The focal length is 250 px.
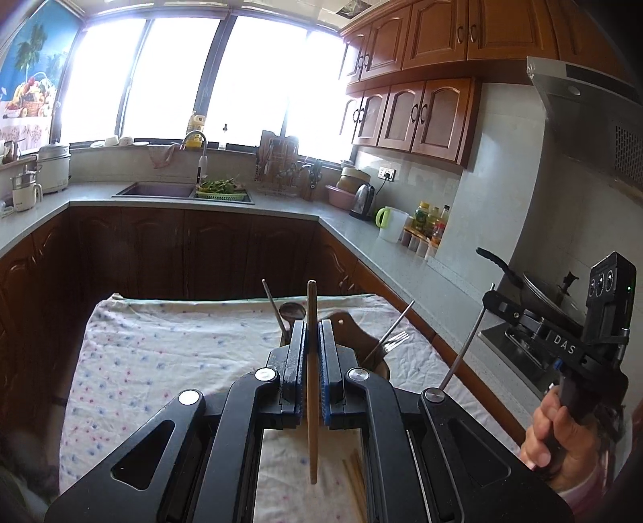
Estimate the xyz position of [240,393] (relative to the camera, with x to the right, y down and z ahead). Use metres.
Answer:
(-0.022, 0.042, 0.070)

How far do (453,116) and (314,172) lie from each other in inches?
39.06

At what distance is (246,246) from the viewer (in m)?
1.29

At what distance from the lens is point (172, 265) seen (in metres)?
1.19

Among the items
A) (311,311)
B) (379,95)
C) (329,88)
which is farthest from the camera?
(329,88)

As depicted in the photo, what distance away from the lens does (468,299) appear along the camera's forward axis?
2.554ft

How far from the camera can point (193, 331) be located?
45.3cm

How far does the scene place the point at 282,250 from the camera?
1377 mm

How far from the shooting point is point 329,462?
27.5 cm

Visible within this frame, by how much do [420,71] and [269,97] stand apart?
118.8 cm

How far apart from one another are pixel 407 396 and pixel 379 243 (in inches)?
43.89

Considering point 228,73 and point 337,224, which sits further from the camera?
point 228,73

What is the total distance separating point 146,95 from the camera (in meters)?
1.23

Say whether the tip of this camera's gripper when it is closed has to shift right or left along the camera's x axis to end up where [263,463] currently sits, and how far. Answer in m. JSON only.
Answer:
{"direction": "left", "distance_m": 0.062}

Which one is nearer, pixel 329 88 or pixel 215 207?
pixel 215 207

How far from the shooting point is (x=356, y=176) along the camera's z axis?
1.60 meters

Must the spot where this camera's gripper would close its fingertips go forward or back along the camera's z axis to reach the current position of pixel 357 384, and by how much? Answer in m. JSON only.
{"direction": "back", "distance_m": 0.056}

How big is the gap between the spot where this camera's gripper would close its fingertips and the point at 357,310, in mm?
556

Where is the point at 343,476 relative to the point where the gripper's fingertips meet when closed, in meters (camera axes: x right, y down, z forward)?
(0.048, 0.266, 0.125)

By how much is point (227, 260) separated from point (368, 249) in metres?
0.74

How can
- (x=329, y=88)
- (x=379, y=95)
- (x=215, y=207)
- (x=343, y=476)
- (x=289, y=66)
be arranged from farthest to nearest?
1. (x=329, y=88)
2. (x=289, y=66)
3. (x=379, y=95)
4. (x=215, y=207)
5. (x=343, y=476)

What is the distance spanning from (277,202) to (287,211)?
0.17 m

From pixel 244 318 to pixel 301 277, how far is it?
0.97 m

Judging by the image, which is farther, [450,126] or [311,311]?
[450,126]

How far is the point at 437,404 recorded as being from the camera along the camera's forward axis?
0.06 metres

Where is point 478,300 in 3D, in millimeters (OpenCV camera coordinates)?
(627, 135, 759)

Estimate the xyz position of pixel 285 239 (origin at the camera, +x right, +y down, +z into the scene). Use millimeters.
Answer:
(-133, -135, 1348)
